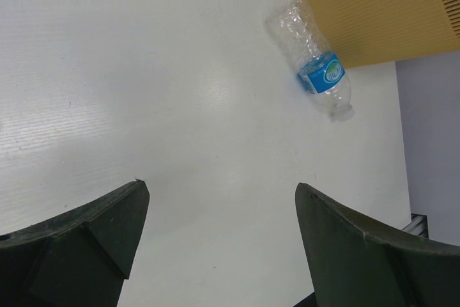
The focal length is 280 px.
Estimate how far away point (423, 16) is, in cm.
34.4
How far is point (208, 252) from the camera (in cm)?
40.6
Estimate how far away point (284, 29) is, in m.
0.427
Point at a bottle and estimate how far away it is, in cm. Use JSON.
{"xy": [303, 44], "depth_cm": 43.0}
